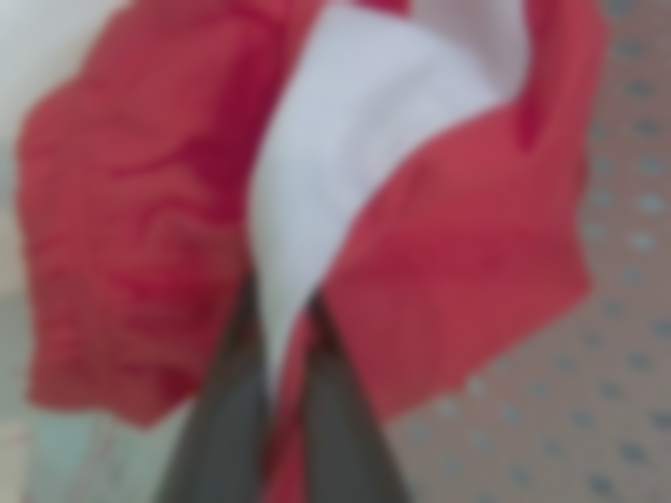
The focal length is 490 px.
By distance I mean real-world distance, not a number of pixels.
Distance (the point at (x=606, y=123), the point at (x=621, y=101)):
9 mm
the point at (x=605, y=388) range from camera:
151 mm
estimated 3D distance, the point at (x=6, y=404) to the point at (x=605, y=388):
189 mm
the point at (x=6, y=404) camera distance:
150 mm
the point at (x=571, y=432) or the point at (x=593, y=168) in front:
The point at (x=571, y=432)
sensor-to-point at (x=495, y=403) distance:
166 mm
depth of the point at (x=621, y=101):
157 mm
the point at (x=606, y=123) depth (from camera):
165 mm
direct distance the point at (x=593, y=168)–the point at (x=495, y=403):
87 mm
